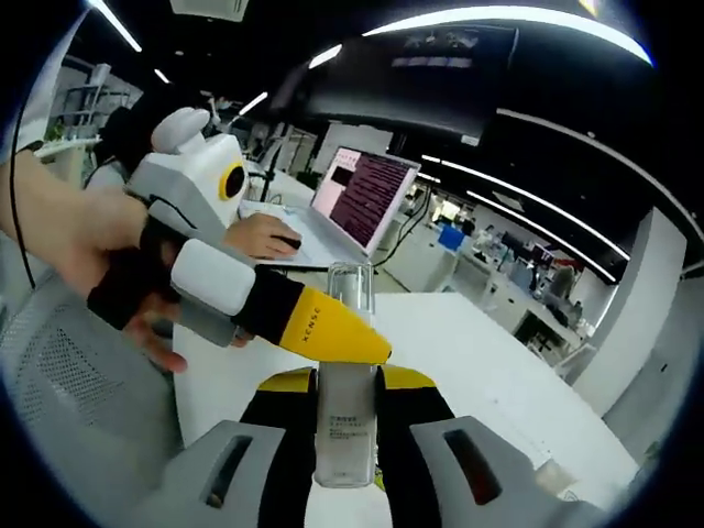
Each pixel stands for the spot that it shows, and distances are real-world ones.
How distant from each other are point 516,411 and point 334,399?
0.608 metres

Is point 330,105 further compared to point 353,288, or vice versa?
point 330,105

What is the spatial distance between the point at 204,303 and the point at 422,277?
2.742 m

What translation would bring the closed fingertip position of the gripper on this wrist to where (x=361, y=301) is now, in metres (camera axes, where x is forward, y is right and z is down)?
(-0.006, -0.004, -0.036)

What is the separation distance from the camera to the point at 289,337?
0.287ft

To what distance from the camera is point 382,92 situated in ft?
1.418

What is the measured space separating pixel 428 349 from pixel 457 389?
5.55 inches

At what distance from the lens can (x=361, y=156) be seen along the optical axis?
58.4cm

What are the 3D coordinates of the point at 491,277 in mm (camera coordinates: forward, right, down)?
(1704, 1213, 105)

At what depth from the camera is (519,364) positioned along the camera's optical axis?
0.619m

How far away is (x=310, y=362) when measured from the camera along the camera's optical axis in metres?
0.374

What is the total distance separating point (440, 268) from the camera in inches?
96.86

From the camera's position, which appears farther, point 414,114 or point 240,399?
point 414,114

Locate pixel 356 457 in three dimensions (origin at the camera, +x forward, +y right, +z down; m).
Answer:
(0.080, 0.004, 0.088)

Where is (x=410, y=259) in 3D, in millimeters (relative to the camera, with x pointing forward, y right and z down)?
(2847, 790, -79)

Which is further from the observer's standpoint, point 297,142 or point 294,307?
point 297,142

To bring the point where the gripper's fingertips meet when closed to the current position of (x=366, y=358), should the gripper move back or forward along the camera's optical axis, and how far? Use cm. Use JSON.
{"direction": "back", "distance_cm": 3.1}

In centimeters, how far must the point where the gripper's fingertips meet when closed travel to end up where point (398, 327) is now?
49.3

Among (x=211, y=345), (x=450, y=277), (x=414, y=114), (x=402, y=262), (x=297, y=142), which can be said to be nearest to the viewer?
(x=211, y=345)

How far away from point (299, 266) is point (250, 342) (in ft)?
0.538

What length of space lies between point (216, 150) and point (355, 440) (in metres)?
0.172

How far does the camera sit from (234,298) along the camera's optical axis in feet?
0.269

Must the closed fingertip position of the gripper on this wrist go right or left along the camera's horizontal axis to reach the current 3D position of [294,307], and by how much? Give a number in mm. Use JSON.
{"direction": "left", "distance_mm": 33}

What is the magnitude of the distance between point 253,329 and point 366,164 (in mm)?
562

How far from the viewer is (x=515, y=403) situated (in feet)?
1.370

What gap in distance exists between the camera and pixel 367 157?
56.0 cm

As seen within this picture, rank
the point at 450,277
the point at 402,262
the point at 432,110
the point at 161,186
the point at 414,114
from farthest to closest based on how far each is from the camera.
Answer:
the point at 402,262
the point at 450,277
the point at 414,114
the point at 432,110
the point at 161,186
